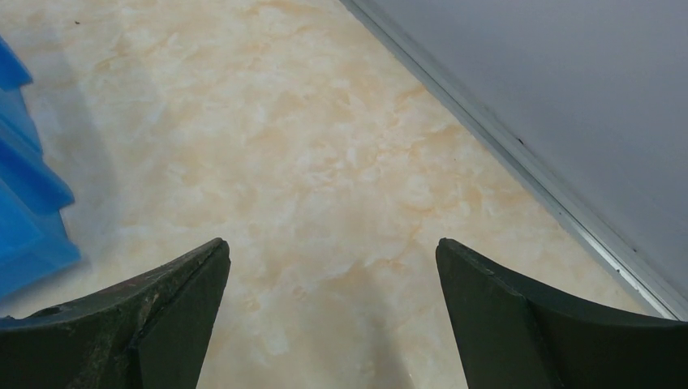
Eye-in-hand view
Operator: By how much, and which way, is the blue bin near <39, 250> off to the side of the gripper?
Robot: 14.5 cm to the left.
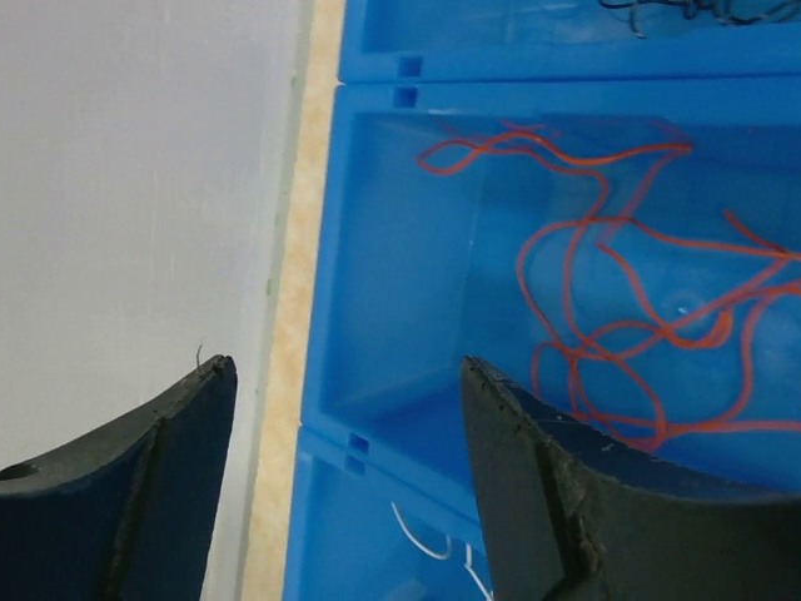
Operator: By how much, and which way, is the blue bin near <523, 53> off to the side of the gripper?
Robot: 5.5 cm to the right.
